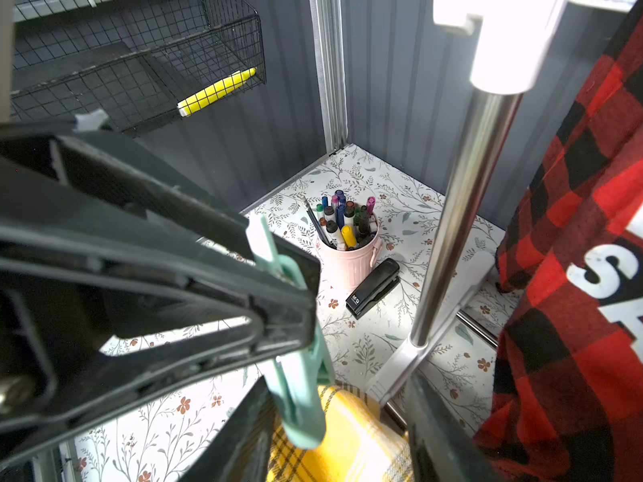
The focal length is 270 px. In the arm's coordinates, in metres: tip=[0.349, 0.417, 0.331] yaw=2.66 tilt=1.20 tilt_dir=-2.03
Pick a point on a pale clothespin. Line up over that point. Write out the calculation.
Pale clothespin: at (305, 409)
Where the gripper would land: (356, 450)
Error right in the picture ≈ -0.011 m
Error up in the picture ≈ -0.008 m, after correcting for the viewing angle (in raw pixels, the point is above the landing spot)
Picture right, in the arm's axes = (cos(yaw), sin(yaw)) = (cos(2.66), sin(2.66)) = (-0.886, 0.463)
Picture up, in the arm's axes = (-sin(yaw), cos(yaw)) = (-0.463, -0.886)
Move = error right × picture right + error up × picture up = -0.011 × (-0.886, 0.463) + (-0.008) × (-0.463, -0.886) = (0.013, 0.002) m
Target = tip + move = (0.349, 0.417) + (0.013, 0.002) = (0.362, 0.419) m
Distance to move = √(0.013² + 0.002²) = 0.013 m
Lined up before the move (within 0.02 m)? 0.013 < 0.02, so yes
